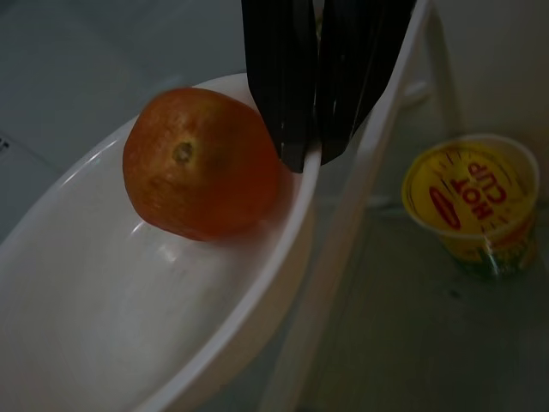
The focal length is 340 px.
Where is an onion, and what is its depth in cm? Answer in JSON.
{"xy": [199, 163], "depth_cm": 11.8}
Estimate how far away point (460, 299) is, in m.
0.30
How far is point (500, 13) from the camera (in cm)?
19.6
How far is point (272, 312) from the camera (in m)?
0.09
